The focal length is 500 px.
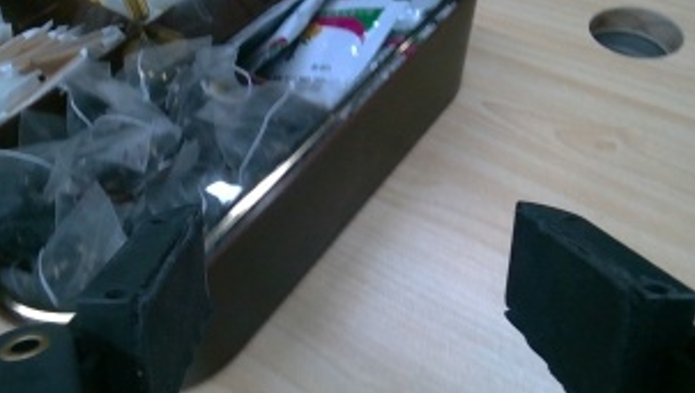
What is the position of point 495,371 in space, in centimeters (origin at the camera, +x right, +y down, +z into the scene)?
(5.4, 6.4, 18.7)

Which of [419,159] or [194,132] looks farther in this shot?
[419,159]

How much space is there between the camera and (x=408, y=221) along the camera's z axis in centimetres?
22.7

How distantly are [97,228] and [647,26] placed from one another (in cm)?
32.7

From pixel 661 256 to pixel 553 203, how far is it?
0.151 ft

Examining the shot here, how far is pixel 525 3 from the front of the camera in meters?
0.33

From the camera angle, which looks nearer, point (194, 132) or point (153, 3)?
point (194, 132)

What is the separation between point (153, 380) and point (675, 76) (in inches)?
12.04

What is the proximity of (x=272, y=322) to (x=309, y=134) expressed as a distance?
0.258 ft

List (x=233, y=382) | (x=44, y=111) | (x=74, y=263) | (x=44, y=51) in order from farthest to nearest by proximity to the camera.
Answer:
(x=44, y=51)
(x=44, y=111)
(x=233, y=382)
(x=74, y=263)

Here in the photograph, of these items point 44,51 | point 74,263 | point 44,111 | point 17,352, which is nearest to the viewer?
point 17,352

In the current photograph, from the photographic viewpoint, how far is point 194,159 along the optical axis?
0.606 feet

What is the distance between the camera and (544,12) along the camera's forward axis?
12.54 inches

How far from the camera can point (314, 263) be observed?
0.695 feet

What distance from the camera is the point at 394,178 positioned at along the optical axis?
24.2 centimetres

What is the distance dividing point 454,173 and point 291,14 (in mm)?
110

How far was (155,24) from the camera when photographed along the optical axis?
9.44 inches

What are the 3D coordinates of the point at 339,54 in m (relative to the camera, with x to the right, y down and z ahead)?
(-0.004, -0.065, 0.229)

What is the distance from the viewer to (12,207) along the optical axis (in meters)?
0.18

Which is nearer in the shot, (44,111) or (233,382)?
(233,382)

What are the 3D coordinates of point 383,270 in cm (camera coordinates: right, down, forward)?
(1.5, 3.1, 21.3)

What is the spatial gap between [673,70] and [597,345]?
265 mm

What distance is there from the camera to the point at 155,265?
0.07 metres
